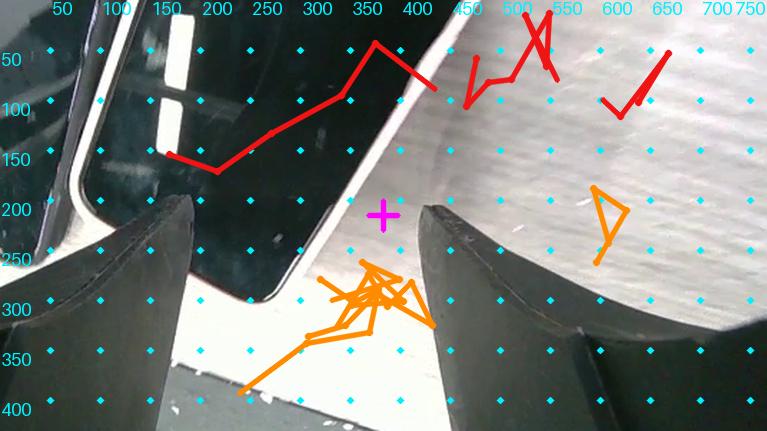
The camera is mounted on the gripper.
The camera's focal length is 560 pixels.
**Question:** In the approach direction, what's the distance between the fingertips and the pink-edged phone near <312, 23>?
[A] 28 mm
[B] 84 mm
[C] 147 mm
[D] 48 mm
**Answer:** [A]

